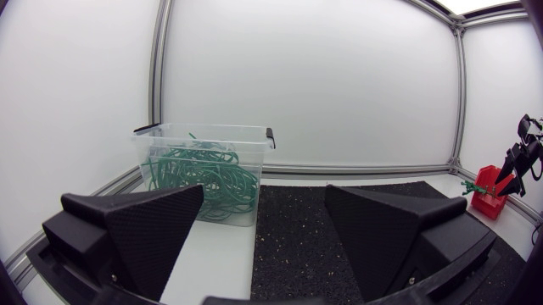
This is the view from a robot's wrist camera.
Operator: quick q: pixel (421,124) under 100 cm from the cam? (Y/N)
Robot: Y
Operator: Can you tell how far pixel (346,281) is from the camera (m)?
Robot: 0.197
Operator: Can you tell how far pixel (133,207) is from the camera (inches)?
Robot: 1.9
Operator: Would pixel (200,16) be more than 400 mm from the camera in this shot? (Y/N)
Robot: Y
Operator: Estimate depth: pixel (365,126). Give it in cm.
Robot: 61.8
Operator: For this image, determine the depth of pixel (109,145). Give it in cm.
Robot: 37.9
